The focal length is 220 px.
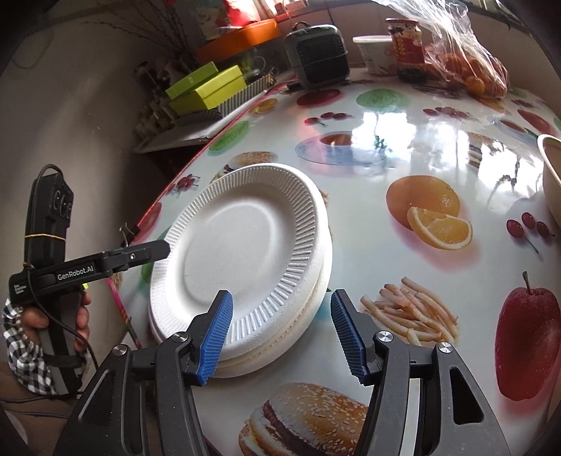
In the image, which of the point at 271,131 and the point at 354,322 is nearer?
the point at 354,322

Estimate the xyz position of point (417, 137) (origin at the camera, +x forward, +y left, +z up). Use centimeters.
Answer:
(18.3, -15.0, 11.0)

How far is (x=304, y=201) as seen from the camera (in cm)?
14.7

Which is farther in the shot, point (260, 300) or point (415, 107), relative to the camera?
point (415, 107)

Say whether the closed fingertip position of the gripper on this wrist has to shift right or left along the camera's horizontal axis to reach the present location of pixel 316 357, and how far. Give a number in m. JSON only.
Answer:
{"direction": "right", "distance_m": 0.021}

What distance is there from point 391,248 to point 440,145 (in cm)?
14.4

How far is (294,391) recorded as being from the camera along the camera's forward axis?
106 mm

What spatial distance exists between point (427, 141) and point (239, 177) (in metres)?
0.205

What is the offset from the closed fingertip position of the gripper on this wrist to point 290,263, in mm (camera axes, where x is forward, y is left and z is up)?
(3, -5, 21)

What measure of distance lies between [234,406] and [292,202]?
0.152 metres

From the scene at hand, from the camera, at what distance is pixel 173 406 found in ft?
0.133

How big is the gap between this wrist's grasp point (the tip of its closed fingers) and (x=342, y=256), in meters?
0.052

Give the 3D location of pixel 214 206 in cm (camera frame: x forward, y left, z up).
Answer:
(20.8, 6.6, 3.2)

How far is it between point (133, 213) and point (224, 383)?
111.6 cm

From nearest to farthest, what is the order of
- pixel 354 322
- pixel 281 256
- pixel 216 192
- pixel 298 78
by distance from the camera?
1. pixel 354 322
2. pixel 281 256
3. pixel 216 192
4. pixel 298 78

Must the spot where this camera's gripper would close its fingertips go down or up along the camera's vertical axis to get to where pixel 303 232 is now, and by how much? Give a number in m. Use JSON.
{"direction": "up", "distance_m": 0.040}

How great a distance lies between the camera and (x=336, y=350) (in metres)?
0.113

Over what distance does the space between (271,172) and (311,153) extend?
7.8 centimetres

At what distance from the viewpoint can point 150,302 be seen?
16.2cm

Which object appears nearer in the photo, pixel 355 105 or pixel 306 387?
pixel 306 387

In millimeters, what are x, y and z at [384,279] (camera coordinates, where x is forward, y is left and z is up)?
(126, -67, -27)

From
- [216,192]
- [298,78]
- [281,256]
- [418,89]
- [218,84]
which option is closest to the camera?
[281,256]

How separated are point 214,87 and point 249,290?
0.543 metres

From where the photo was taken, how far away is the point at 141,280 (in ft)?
0.741

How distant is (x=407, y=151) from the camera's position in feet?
0.581

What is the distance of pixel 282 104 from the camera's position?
0.359 m

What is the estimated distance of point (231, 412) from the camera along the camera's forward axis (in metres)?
0.108
